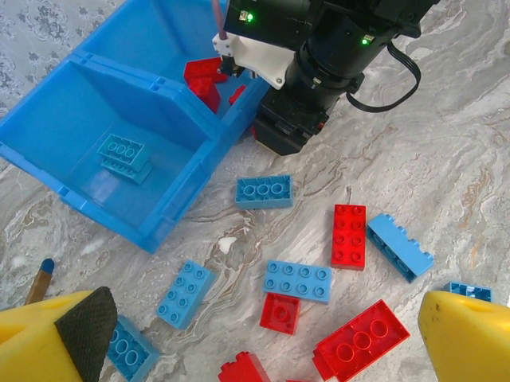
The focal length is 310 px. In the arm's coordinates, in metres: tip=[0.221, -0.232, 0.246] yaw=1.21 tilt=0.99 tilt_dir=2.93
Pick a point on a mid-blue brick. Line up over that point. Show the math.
Mid-blue brick: at (131, 354)
Where the gripper would land: (316, 348)
Gap right in the image ~ -0.181 m
Gap up in the image ~ -0.002 m
Image right, in the arm's axes = (cos(yaw), sin(yaw)) = (cos(1.21), sin(1.21)) = (0.353, 0.936)
Image up, in the arm's axes = (-sin(yaw), cos(yaw)) = (-0.936, 0.353)
Move = gap right * image right + gap up * image up = -0.181 * (0.353, 0.936) + (-0.002) * (-0.936, 0.353) = (-0.062, -0.170) m
Goal = tip + move = (0.221, -0.232) + (-0.062, -0.170) = (0.159, -0.402) m
Distance to move = sqrt((-0.062)**2 + (-0.170)**2) = 0.181 m
Lined up already (within 0.02 m)? 0.181 >= 0.02, so no
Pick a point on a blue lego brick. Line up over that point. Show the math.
Blue lego brick: at (388, 238)
Where the gripper would land: (316, 348)
Gap right in the image ~ 0.073 m
Gap up in the image ~ 0.093 m
Image right, in the arm's axes = (cos(yaw), sin(yaw)) = (cos(1.21), sin(1.21)) = (0.353, 0.936)
Image up, in the arm's axes = (-sin(yaw), cos(yaw)) = (-0.936, 0.353)
Move = gap right * image right + gap up * image up = 0.073 * (0.353, 0.936) + 0.093 * (-0.936, 0.353) = (-0.061, 0.101) m
Goal = tip + move = (0.221, -0.232) + (-0.061, 0.101) = (0.160, -0.131) m
Distance to move = sqrt((-0.061)**2 + 0.101**2) = 0.118 m
Lined up already (within 0.02 m)? 0.118 >= 0.02, so no
